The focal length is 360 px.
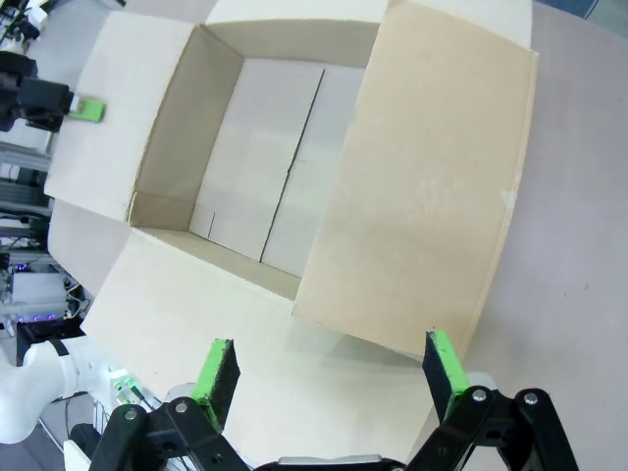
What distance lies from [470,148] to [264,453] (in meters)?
0.265

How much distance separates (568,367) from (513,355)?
63mm

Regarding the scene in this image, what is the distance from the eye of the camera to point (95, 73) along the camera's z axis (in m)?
0.309

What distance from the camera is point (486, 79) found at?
21.0 cm

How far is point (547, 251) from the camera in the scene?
292 millimetres

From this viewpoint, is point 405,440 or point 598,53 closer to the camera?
point 405,440

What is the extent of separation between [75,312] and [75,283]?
18.1 centimetres

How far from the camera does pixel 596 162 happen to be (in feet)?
0.895

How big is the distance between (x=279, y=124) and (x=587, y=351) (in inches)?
16.40

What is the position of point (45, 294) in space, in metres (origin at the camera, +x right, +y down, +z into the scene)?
(-1.613, 0.306, 1.653)

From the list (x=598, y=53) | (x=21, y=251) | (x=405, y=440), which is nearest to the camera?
(x=405, y=440)

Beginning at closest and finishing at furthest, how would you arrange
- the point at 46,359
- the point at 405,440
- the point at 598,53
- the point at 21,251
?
1. the point at 405,440
2. the point at 598,53
3. the point at 46,359
4. the point at 21,251

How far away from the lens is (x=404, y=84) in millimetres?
214

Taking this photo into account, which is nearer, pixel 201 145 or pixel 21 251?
pixel 201 145

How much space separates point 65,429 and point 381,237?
305.6cm

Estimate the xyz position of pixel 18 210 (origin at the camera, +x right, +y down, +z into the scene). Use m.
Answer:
(-1.606, -0.174, 1.413)

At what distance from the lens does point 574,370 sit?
27.3cm

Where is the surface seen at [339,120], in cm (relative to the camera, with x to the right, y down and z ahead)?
(2.2, -13.4, 37.2)

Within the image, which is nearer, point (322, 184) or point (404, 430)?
point (404, 430)

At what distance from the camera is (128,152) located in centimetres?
33.7

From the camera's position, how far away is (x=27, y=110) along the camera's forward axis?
0.267 metres

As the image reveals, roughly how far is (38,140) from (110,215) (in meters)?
2.248

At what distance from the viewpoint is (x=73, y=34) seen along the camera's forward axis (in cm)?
210.2
